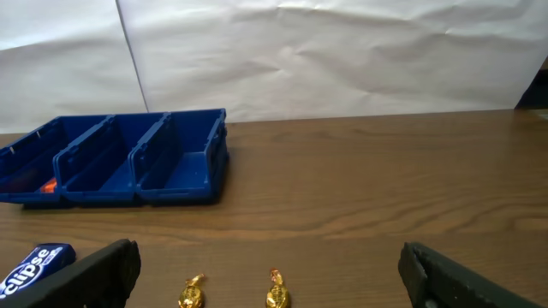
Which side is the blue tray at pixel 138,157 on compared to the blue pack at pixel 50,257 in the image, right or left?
right
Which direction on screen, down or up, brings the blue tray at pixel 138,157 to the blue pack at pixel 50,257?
down
